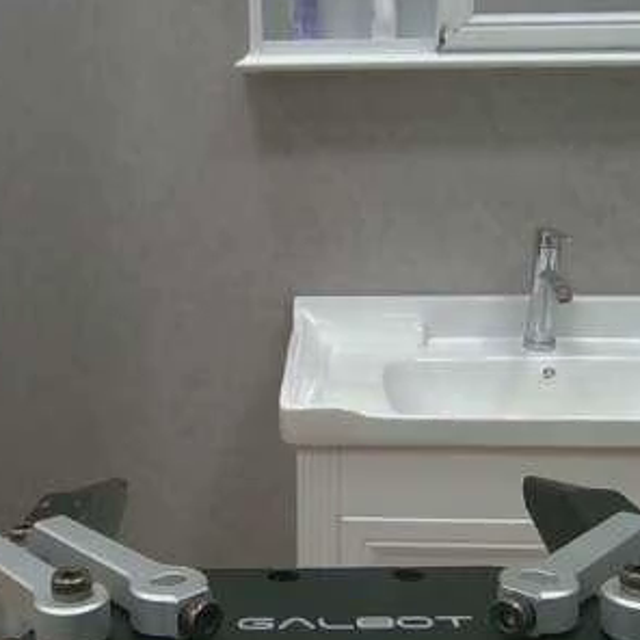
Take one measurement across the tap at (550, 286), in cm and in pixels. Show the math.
Actual size ≈ 19.5 cm
Opposite edges: (544, 350), (556, 229)
Apparent size = √((556 - 544)² + (350 - 229)²) = 122 px
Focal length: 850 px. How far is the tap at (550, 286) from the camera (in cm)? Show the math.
Distance from the camera = focal length × actual size / apparent size = 850 × 19.5 / 122 = 135.9 cm
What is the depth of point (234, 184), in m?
1.407
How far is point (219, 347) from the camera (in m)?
1.470
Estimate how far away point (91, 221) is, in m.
1.433
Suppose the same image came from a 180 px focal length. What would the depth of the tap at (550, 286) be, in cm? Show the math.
Distance from the camera = focal length × actual size / apparent size = 180 × 19.5 / 122 = 28.8 cm
